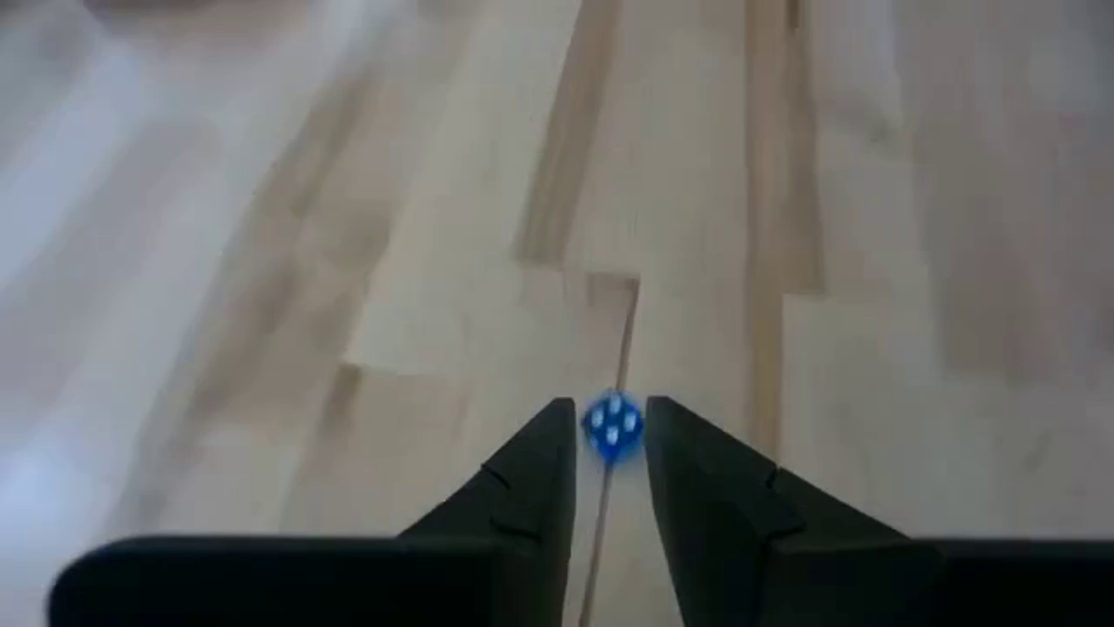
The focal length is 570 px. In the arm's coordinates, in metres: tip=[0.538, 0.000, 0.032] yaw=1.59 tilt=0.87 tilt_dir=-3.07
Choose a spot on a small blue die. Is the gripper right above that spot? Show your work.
Small blue die: at (613, 418)
Where the gripper would land: (613, 479)
Offset right in the picture ≈ 0.000 m
Offset up in the picture ≈ 0.016 m
Picture right, in the arm's axes = (cos(yaw), sin(yaw)) = (cos(1.59), sin(1.59)) = (-0.019, 1.000)
Picture up, in the arm's axes = (-sin(yaw), cos(yaw)) = (-1.000, -0.019)
Move = offset right × picture right + offset up × picture up = 0.000 × (-0.019, 1.000) + 0.016 × (-1.000, -0.019) = (-0.016, 0.000) m
New position = tip + move = (0.538, 0.000) + (-0.016, 0.000) = (0.522, 0.000) m
Distance to move = √((-0.016)² + 0.000²) = 0.016 m
Lined up (within 0.02 m)? 0.016 < 0.02, so yes
